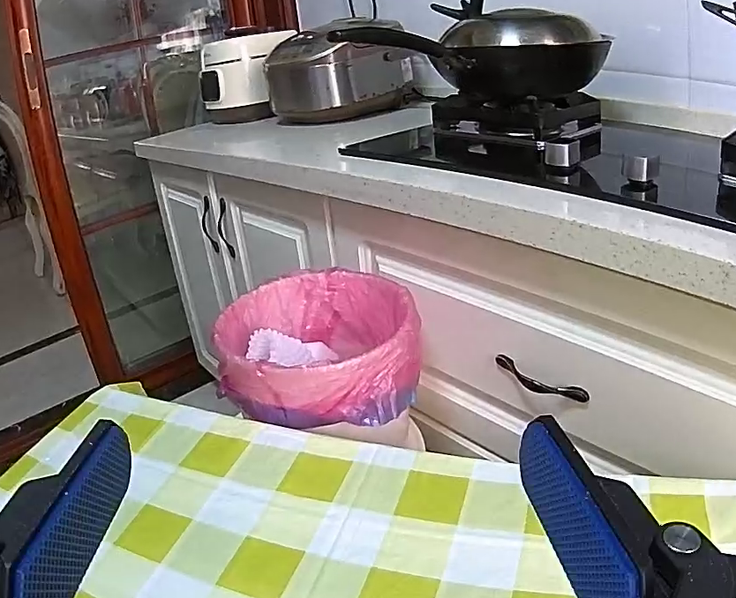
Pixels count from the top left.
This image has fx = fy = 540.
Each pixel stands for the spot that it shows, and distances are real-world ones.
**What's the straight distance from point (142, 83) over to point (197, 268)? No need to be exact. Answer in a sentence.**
I get 2 feet.

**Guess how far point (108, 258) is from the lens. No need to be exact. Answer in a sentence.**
Its depth is about 5 feet.

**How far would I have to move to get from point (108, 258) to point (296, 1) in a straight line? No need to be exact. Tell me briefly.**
3 feet

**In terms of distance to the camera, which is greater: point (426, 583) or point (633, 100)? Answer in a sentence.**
Point (633, 100) is further.

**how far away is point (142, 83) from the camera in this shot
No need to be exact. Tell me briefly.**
Depth: 5 feet.

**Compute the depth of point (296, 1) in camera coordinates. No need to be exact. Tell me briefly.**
About 5 feet.

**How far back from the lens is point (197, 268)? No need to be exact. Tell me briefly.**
Roughly 4 feet from the viewpoint.

